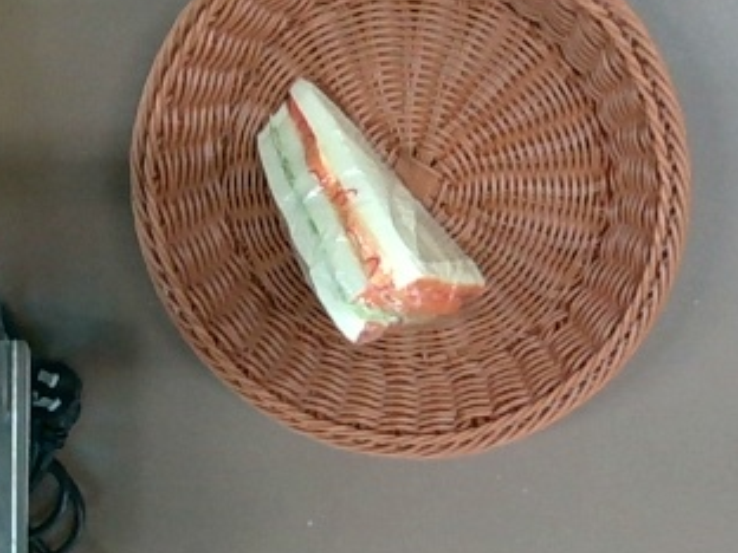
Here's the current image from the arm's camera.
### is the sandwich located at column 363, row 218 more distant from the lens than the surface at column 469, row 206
no

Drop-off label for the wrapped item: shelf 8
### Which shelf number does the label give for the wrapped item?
Shelf 8

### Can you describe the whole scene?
A round woven basket sits on a plain grey-brown surface with a wrapped sandwich inside it. At the left edge, part of a metallic object can be seen next to a black plug and cable.

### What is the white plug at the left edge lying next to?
The plug is black; it's beside a metallic object.

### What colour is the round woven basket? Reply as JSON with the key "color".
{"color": "brown"}

